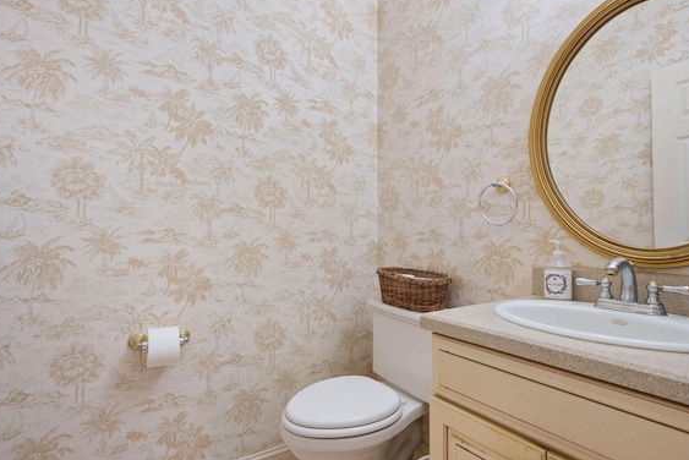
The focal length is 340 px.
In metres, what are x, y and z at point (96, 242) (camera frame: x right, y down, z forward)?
(-0.89, 0.05, 1.20)

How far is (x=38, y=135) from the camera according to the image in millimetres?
1124

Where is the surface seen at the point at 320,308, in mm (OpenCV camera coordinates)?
(-123, 387, 1675)

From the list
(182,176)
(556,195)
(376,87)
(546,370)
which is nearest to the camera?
(546,370)

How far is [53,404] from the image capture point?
1.13 m

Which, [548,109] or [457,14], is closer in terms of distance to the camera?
[548,109]

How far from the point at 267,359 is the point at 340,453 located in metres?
0.57

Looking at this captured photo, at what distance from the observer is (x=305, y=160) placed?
164cm

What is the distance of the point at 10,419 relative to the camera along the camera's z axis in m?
1.08

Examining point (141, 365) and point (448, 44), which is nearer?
point (141, 365)

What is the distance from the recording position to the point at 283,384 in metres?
1.57

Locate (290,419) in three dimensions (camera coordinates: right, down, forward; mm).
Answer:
(-182, 633, 1137)

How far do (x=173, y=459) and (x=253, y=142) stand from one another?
133 cm

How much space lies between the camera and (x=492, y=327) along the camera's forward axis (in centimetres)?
79

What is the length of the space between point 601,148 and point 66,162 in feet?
5.73

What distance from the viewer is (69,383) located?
45.4 inches

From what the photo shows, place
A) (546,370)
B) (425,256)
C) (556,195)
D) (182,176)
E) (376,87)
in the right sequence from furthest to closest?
(376,87) > (425,256) > (182,176) > (556,195) > (546,370)

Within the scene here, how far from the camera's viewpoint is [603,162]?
107 centimetres

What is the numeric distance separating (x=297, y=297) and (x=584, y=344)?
3.82 ft

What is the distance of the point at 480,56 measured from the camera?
1.40 meters

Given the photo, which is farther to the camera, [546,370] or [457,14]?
[457,14]

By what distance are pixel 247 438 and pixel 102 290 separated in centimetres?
87

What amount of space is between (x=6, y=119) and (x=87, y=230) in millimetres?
420
